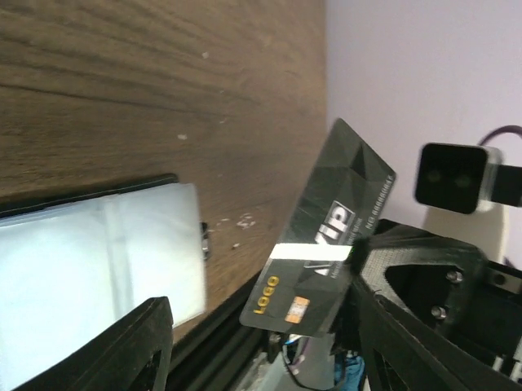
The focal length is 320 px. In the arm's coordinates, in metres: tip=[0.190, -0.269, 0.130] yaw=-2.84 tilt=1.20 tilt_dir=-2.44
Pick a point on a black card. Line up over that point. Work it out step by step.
Black card: at (326, 236)
Spot straight below the gripper: (34, 273)
Error right in the image: about 0.043 m
Error up in the image: about 0.017 m
Image right, in the arm's axes = (cos(yaw), sin(yaw)) = (cos(-2.84), sin(-2.84)) = (-0.955, -0.297)
Image up, in the arm's axes = (-sin(yaw), cos(yaw)) = (0.297, -0.955)
Move = error right * image right + error up * image up = 0.043 * (-0.955, -0.297) + 0.017 * (0.297, -0.955) = (-0.036, -0.029) m
Goal = tip + move = (0.190, -0.269) + (-0.036, -0.029) = (0.154, -0.298) m
Length of the move = sqrt((-0.036)^2 + (-0.029)^2) = 0.046 m
Lined up before moving (within 0.02 m)? 0.046 >= 0.02, so no
